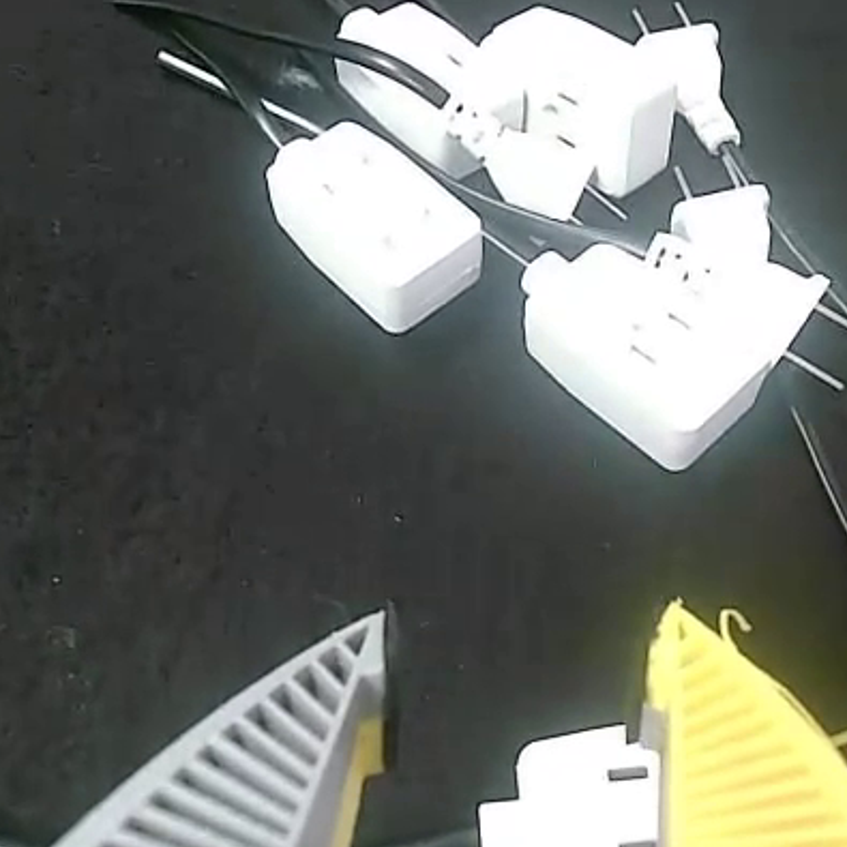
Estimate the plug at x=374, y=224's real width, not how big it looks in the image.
roughly 3.3cm
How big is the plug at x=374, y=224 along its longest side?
roughly 5.5cm
